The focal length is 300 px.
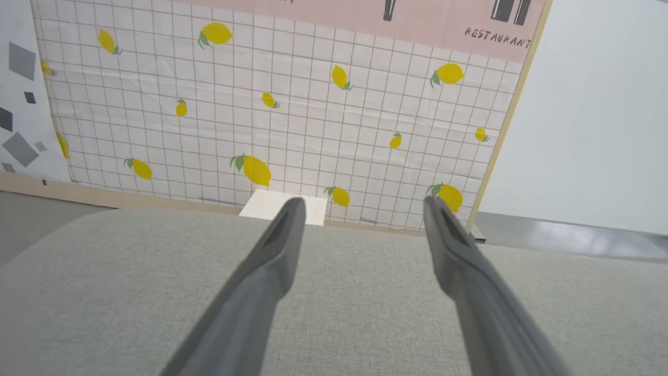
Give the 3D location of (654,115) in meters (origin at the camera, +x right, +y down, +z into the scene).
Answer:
(1.055, -0.240, 0.900)

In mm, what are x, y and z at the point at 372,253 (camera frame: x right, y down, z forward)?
(44, 76, 353)

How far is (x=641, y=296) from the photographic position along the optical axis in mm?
337

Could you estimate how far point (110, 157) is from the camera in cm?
86.4

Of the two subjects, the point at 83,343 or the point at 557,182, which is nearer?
the point at 83,343

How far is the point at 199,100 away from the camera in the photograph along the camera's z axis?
2.574 feet

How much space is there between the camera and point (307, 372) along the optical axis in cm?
21.5

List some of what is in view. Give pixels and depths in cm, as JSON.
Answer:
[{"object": "lemon-print backdrop", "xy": [279, 98], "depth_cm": 77.4}, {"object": "grey table", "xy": [352, 318], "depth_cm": 26.1}]

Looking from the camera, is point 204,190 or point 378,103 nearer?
point 378,103

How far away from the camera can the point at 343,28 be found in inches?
27.42

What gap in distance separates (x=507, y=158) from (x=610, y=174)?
402 mm

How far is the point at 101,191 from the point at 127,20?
0.496m

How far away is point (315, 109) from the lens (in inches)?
30.78

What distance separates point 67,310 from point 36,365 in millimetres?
49

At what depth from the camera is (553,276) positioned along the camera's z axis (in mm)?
353

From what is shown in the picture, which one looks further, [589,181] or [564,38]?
[589,181]

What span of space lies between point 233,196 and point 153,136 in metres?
0.263

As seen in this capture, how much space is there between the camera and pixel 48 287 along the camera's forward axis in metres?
0.264
